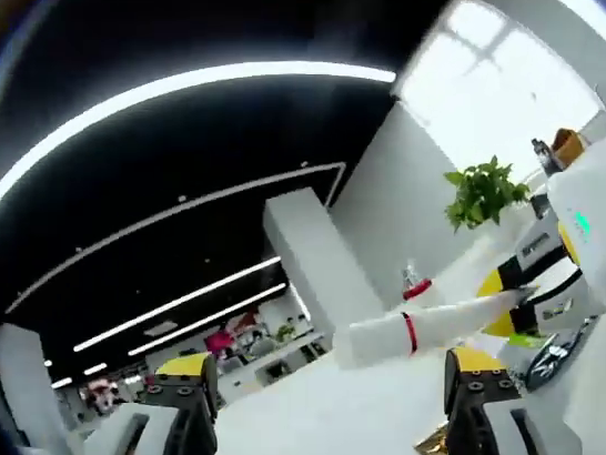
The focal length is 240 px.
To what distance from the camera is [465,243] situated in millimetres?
2143

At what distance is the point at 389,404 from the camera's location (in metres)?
0.245

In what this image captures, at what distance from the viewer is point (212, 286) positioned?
4403mm

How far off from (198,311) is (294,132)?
421.7 cm

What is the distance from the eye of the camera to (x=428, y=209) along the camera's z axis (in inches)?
99.12

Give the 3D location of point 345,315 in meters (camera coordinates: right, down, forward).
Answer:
(0.502, 1.053, 2.641)

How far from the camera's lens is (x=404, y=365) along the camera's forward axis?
350 millimetres

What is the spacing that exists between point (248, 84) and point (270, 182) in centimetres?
143.3

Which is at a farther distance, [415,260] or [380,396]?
[415,260]

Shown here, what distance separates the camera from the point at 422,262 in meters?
2.827

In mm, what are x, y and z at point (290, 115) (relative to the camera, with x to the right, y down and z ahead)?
(-158, -1208, 2347)

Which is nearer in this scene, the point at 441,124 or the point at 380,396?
the point at 380,396

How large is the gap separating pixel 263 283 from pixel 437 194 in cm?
406.2

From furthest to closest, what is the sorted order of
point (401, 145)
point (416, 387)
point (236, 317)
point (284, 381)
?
1. point (236, 317)
2. point (401, 145)
3. point (284, 381)
4. point (416, 387)

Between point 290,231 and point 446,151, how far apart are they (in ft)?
7.033

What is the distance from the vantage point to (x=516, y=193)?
1.983 feet

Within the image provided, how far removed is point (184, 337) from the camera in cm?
433.7

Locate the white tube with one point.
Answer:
[425,329]
